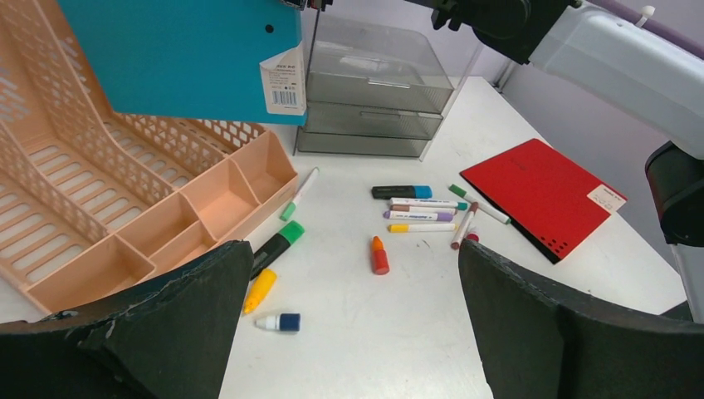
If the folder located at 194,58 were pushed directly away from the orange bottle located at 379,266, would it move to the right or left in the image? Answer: left
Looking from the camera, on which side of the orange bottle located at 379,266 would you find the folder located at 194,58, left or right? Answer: left
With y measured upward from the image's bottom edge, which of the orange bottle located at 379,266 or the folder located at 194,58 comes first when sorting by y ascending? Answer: the orange bottle
